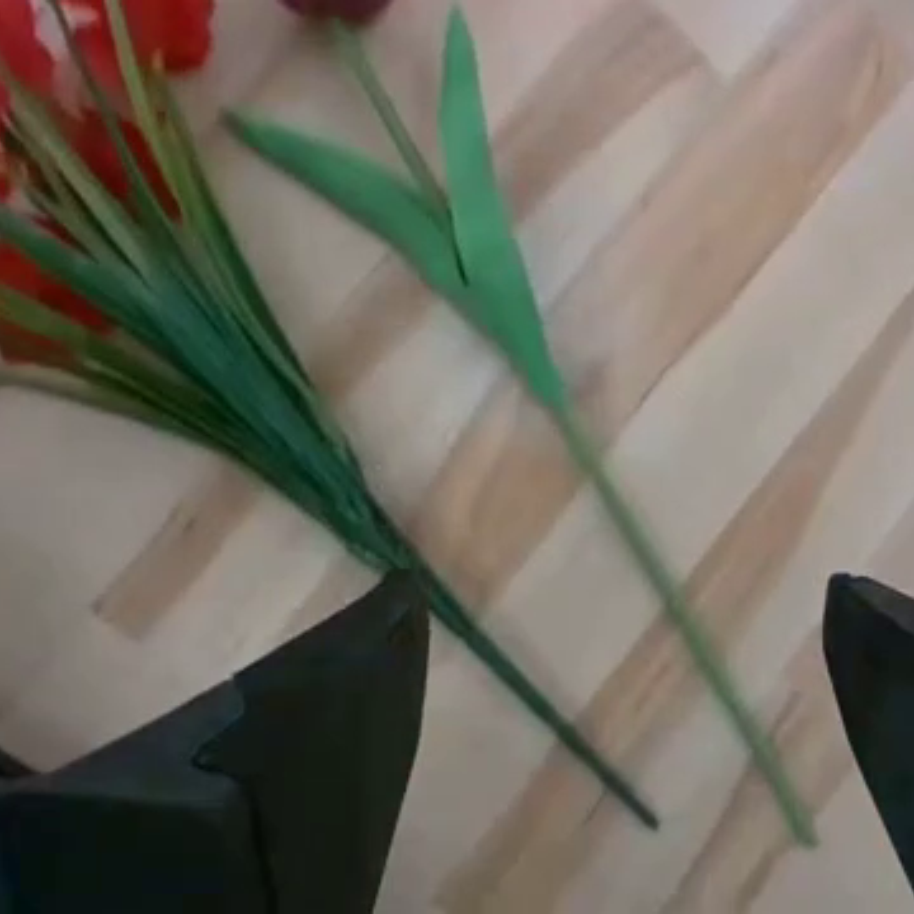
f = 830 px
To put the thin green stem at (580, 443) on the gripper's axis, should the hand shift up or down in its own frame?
To aim directly at the thin green stem at (580, 443), the end effector must shift, in its own frame, down.
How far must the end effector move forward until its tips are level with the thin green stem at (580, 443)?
The forward distance from the fingertips along the tool axis to the thin green stem at (580, 443) is 13.8 cm.
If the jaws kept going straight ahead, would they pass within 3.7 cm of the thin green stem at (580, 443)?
yes
